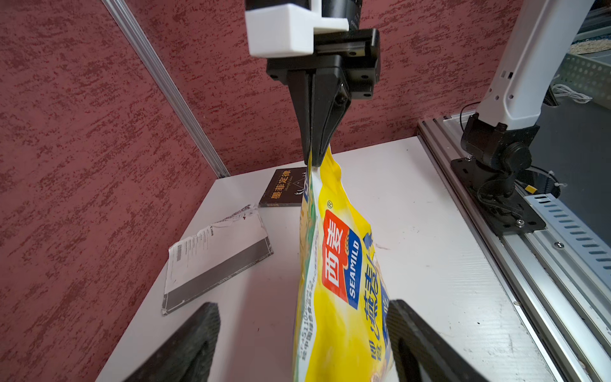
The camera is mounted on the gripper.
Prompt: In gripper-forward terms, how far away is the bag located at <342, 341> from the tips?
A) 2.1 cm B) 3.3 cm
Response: B)

